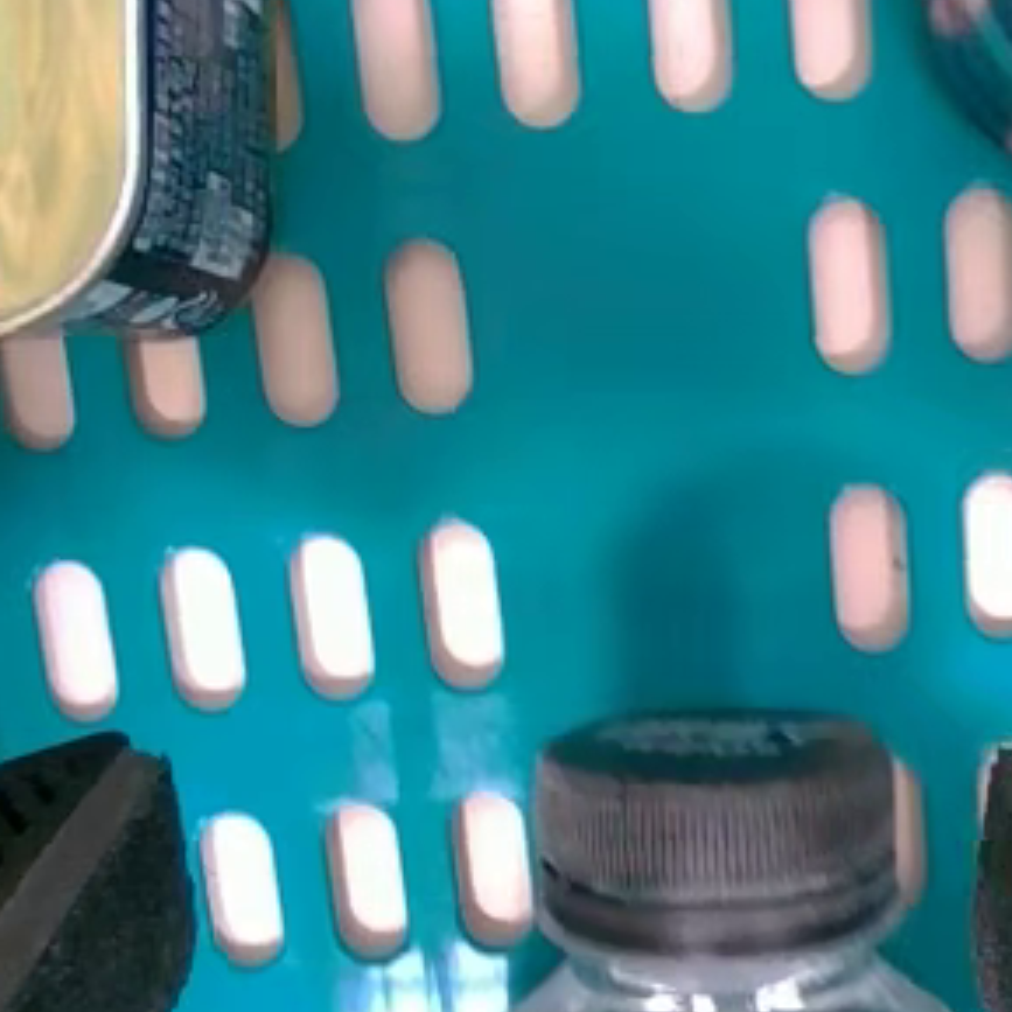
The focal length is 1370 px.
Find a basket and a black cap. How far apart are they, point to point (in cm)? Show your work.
Basket: pixel (618, 393), depth ≈ 18.1 cm
Black cap: pixel (695, 831), depth ≈ 13.4 cm
Offset in the image plane ≈ 5.2 cm
Depth offset = 18.1 - 13.4 = 4.7 cm
Straight-line distance = √(offset in the image plane² + depth offset²) = √(5.2² + 4.7²) = 7.0 cm
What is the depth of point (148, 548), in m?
0.18
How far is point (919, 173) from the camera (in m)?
0.18
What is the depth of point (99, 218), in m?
0.13
